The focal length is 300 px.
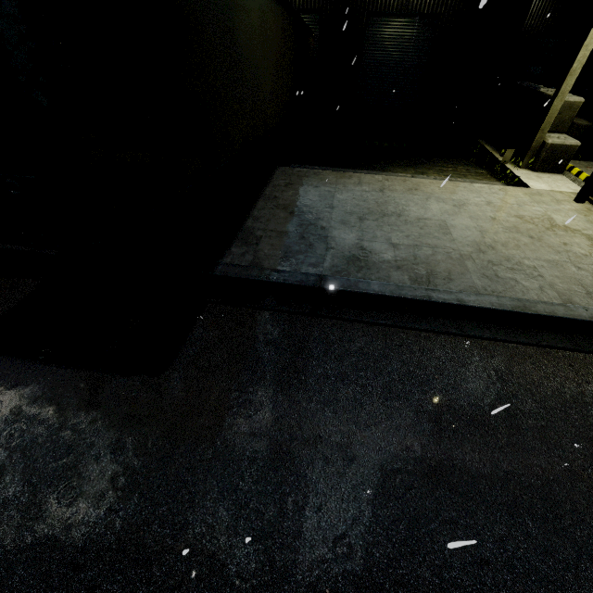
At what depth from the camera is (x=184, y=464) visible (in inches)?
117

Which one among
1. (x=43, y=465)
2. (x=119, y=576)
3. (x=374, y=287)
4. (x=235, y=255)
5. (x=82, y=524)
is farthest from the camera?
(x=235, y=255)

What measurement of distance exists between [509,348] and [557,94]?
366 inches

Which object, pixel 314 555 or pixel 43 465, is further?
pixel 43 465

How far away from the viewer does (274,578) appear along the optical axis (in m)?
2.37

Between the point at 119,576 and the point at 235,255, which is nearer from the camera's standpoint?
the point at 119,576

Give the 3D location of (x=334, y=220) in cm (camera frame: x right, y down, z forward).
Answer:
(80, -162, 635)

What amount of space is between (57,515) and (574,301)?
7018mm

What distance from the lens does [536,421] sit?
3.43 metres

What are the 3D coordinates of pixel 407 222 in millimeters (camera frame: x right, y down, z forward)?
(2389, -1590, 6398)

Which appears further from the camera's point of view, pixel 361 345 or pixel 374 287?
pixel 374 287

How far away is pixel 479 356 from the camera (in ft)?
13.5

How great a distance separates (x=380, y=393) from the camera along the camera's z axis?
363cm

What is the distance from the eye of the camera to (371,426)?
3.32 m

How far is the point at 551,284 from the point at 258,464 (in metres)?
5.35

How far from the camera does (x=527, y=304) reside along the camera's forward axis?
177 inches

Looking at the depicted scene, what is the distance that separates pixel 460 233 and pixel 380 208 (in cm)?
179

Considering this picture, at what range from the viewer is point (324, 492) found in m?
2.83

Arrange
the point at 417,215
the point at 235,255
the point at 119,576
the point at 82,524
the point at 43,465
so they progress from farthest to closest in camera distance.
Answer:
the point at 417,215, the point at 235,255, the point at 43,465, the point at 82,524, the point at 119,576

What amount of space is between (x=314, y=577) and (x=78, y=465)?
8.00ft

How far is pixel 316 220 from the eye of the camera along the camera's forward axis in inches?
250

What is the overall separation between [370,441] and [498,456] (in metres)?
1.34

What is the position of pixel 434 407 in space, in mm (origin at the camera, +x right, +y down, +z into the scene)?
(1632, 1314, 3518)
